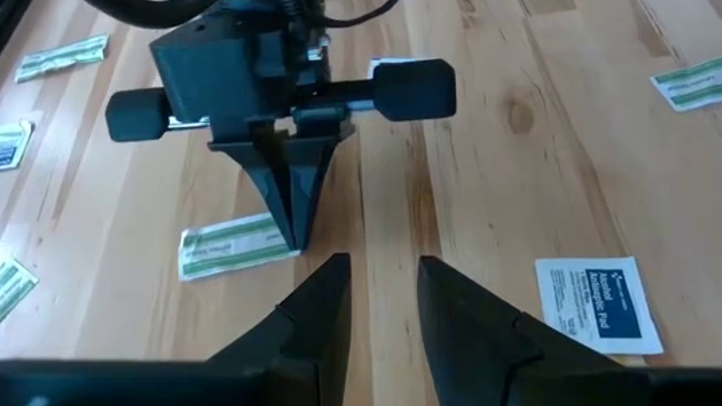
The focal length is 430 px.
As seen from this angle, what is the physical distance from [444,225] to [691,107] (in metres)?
0.182

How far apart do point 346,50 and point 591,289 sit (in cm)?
25.5

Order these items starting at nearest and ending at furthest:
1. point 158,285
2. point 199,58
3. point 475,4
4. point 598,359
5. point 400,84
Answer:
point 598,359, point 199,58, point 400,84, point 158,285, point 475,4

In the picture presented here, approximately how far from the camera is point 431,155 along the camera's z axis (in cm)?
29.3

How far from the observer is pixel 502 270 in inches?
9.63

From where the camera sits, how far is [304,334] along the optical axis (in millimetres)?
65

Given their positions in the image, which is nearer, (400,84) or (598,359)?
(598,359)

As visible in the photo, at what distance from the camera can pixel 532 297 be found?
0.767ft

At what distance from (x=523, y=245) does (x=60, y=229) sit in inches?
12.45

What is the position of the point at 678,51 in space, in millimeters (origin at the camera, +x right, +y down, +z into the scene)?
(226, -108, 310)

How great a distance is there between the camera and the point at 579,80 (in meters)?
0.308

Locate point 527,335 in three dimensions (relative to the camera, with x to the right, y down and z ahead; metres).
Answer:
(0.026, 0.020, 0.067)

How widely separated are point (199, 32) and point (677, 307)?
26.4 cm

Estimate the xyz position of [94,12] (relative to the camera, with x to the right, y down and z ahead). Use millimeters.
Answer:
(-286, -204, 454)

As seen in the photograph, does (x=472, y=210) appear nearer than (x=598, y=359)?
No

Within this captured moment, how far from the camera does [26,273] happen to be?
29.1 cm

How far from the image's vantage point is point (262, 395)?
0.034 metres

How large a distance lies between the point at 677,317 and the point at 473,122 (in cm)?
16.3

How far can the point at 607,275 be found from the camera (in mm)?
234

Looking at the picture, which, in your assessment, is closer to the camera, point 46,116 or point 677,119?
point 677,119

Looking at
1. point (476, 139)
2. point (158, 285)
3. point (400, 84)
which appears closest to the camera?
point (400, 84)

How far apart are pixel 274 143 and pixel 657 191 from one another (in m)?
0.227

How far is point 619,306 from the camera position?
0.225 m
